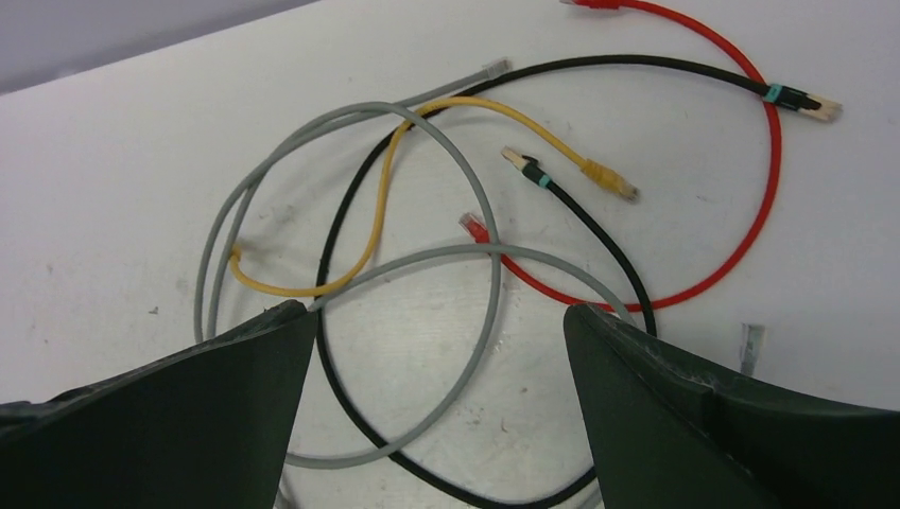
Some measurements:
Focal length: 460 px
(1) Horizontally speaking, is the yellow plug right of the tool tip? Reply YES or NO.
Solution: YES
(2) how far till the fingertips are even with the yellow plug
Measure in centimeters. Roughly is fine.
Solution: 16
